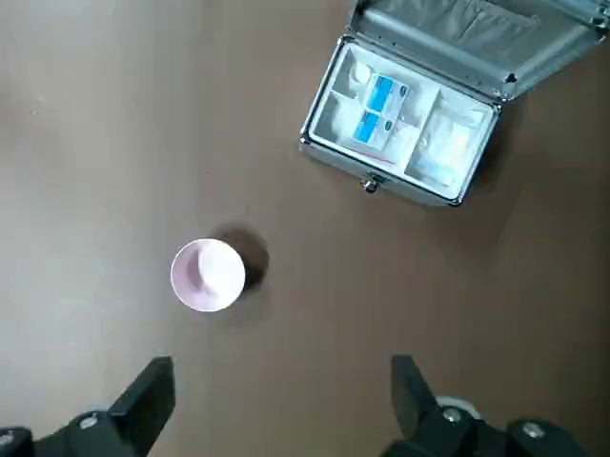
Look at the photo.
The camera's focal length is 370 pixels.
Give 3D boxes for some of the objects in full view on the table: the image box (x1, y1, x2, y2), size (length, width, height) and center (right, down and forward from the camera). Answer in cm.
- pink cup: [171, 239, 246, 312]; [11.8, 11.6, 3.1]; [-16.1, 7.7, 62.0] cm

